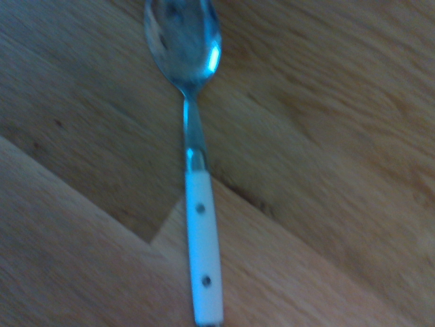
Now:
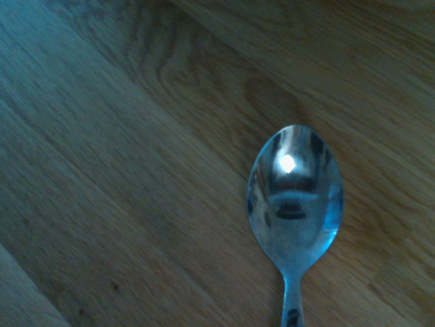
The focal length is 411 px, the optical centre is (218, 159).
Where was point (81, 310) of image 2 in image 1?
[36, 144]
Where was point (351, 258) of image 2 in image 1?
[234, 78]
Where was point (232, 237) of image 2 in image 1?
[144, 75]
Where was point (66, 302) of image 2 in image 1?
[22, 139]
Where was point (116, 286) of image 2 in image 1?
[59, 122]
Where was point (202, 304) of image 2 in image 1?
[127, 126]
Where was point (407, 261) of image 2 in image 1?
[273, 73]
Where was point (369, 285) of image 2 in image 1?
[247, 94]
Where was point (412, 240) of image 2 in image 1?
[276, 58]
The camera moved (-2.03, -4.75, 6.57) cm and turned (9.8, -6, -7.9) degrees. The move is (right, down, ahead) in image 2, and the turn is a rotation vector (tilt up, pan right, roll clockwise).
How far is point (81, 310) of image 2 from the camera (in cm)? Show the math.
In image 1: (36, 144)
Lens distortion: small
Corrected for the turn = (36, 144) rotated by (-9.8, 6, 7.9) degrees = (84, 192)
Disparity in y = 192 - 310 = -118 px
Pixels from centre = 192 - 159 = 33 px
Depth = (focal length * move down - pixels from centre * move ahead) / disparity = (411 * (-4.75) - 33 * 6.57) / (-118) = (-1952.25 - 216.81) / (-118) = -2169.06 / (-118) = 18.4 cm
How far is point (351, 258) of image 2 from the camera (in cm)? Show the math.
In image 1: (234, 78)
Lens distortion: small
Corrected for the turn = (234, 78) rotated by (-9.8, 6, 7.9) degrees = (283, 155)
Disparity in y = 155 - 258 = -103 px
Pixels from centre = 155 - 159 = -4 px
Depth = (focal length * move down - pixels from centre * move ahead) / disparity = (411 * (-4.75) - (-4) * 6.57) / (-103) = (-1952.25 - (-26.28)) / (-103) = -1925.97 / (-103) = 18.7 cm
